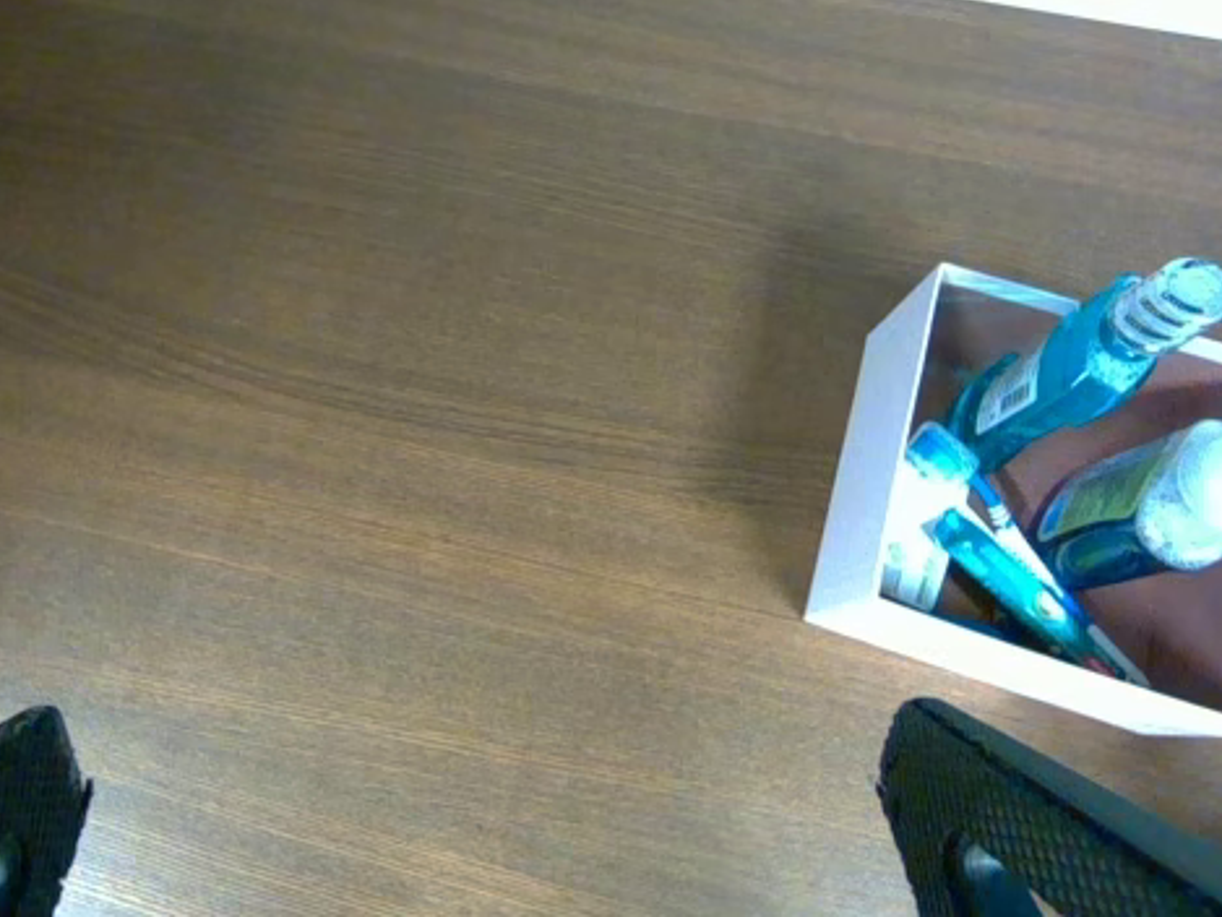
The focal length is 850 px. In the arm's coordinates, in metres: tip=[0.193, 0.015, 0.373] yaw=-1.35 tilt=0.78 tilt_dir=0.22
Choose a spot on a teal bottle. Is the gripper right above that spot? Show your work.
Teal bottle: pixel (1053, 386)
Going straight down, the gripper lands at: (490, 737)
Error right in the picture ≈ 0.271 m
Error up in the picture ≈ 0.164 m
Picture right, in the arm's axes = (cos(yaw), sin(yaw)) = (cos(-1.35), sin(-1.35)) = (0.219, -0.976)
Picture up, in the arm's axes = (-sin(yaw), cos(yaw)) = (0.976, 0.219)
Move = error right × picture right + error up × picture up = 0.271 × (0.219, -0.976) + 0.164 × (0.976, 0.219) = (0.219, -0.229) m
New position = tip + move = (0.193, 0.015) + (0.219, -0.229) = (0.412, -0.214) m
Distance to move = √(0.219² + (-0.229)²) = 0.317 m
Lined up (within 0.02 m)? 0.317 ≥ 0.02, so no
